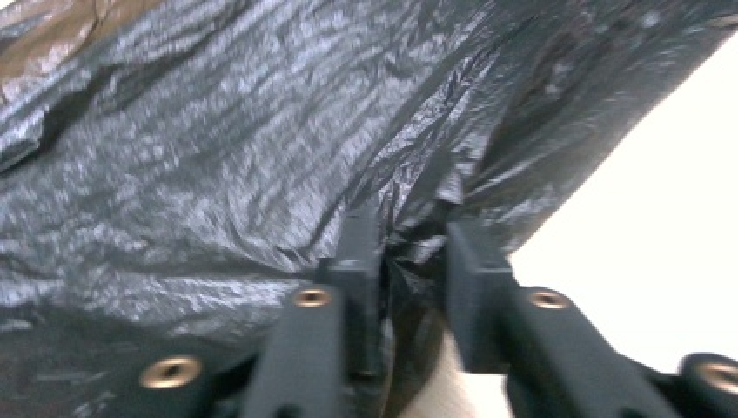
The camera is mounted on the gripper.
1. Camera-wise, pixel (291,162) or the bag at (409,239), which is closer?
the bag at (409,239)
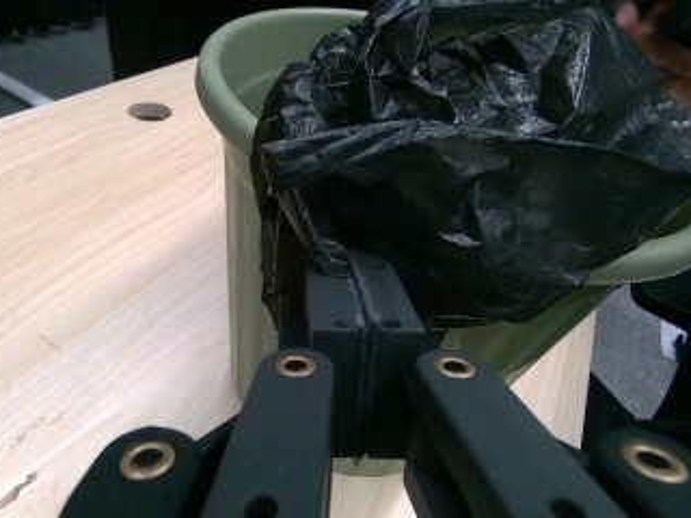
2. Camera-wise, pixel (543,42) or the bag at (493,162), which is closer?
the bag at (493,162)
